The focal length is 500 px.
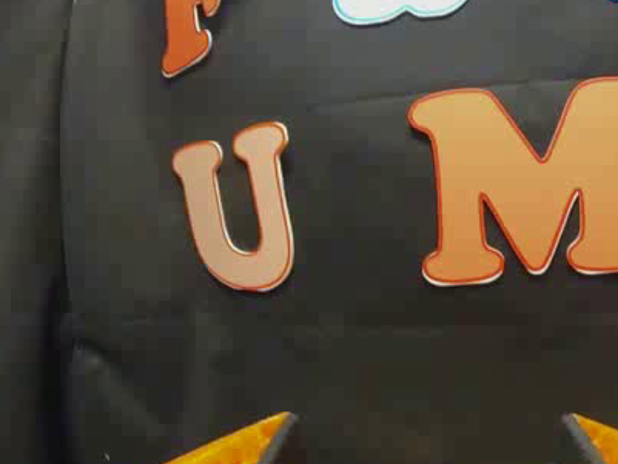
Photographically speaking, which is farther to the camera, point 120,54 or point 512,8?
point 120,54

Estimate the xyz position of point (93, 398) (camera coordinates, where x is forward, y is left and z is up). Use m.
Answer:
(0.975, 0.501, -0.413)

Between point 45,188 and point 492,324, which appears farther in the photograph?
point 45,188

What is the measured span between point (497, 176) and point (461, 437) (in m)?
0.480

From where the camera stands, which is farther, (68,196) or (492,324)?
(68,196)

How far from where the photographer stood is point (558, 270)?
65.2 centimetres

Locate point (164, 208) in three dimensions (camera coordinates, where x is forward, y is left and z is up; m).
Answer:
(0.916, 0.279, 0.047)

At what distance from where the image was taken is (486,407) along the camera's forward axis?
27.50 inches

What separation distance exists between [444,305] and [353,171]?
269mm

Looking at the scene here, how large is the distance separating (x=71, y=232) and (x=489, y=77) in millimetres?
874

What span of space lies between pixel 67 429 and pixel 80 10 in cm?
105.4

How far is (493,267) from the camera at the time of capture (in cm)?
66.4

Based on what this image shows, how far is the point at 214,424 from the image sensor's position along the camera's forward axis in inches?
35.50

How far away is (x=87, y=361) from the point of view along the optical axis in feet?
3.196

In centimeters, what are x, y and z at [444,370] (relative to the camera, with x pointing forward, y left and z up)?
(71.7, -20.2, -24.7)

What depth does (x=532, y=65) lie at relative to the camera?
2.073 feet

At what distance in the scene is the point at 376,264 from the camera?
29.24 inches

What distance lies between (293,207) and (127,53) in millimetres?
544

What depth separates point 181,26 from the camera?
0.891 meters

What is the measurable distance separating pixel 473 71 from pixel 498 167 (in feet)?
0.558

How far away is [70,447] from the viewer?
36.18 inches
